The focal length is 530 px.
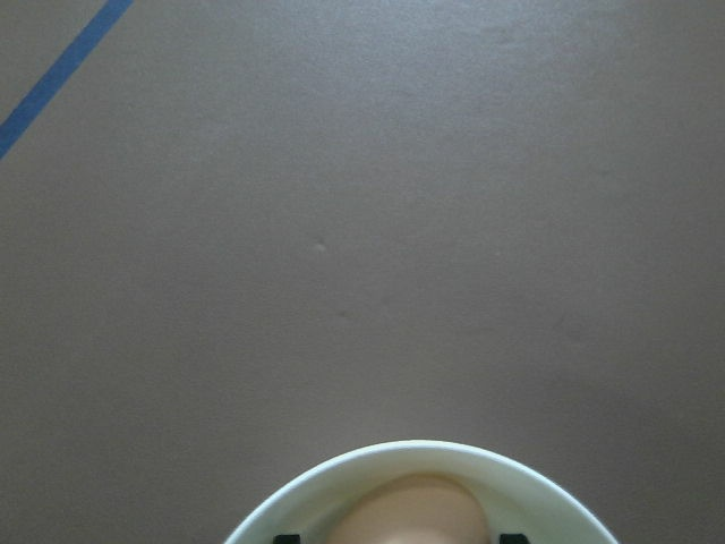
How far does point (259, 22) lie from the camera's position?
9.47 inches

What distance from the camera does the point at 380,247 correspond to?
0.679 ft

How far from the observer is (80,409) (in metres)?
0.181

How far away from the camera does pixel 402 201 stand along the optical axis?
0.214 meters

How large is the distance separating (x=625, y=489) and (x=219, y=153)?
198 mm

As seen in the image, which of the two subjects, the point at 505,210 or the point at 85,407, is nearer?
the point at 85,407

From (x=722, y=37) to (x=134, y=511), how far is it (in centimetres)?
32.2

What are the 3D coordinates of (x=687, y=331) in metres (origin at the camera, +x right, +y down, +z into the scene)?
(0.124, 0.022, 0.201)

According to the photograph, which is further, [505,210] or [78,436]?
[505,210]

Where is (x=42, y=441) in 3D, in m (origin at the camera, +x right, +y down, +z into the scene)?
(-0.108, 0.056, 0.177)

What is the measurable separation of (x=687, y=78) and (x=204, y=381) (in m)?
0.248

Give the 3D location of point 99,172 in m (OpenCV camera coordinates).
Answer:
(-0.106, -0.041, 0.212)

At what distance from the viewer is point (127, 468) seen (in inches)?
6.93

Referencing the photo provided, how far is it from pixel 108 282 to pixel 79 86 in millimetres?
92

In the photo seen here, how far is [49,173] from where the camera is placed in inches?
8.29

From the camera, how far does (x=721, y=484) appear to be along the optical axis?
18.3 cm

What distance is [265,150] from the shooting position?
0.718 feet

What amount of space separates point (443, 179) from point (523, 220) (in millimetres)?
37

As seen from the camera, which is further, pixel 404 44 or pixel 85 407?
pixel 404 44

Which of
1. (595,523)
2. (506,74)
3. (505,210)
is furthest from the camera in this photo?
(506,74)

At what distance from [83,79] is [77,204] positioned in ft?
0.197

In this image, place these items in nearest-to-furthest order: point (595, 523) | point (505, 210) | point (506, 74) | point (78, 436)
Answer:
point (595, 523) < point (78, 436) < point (505, 210) < point (506, 74)

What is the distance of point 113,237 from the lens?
20.3cm
